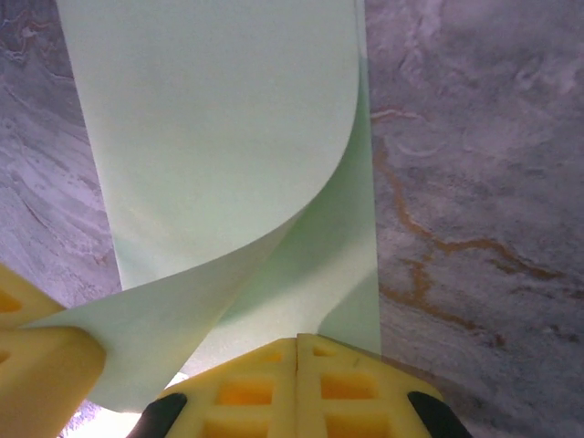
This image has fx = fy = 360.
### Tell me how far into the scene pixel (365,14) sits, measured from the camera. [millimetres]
I'd say 64 millimetres.

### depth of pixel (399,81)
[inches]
It's about 2.5 inches away.

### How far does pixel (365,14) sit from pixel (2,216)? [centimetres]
Close to 23.6 centimetres.

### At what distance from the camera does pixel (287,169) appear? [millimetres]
It's 82 millimetres away.

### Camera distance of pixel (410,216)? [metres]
It's about 0.070 metres away.

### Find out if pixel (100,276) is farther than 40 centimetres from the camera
no

